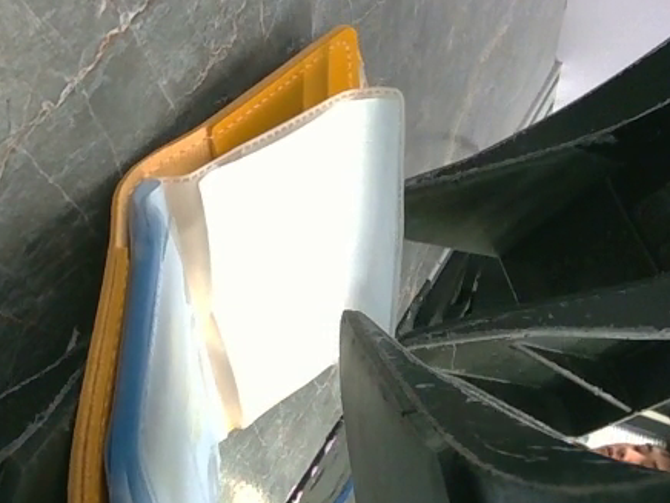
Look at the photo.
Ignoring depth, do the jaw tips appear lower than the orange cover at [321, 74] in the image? Yes
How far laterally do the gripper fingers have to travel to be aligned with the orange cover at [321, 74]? Right 2 centimetres
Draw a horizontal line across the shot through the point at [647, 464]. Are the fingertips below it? No
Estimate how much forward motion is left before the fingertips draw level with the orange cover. 7 centimetres
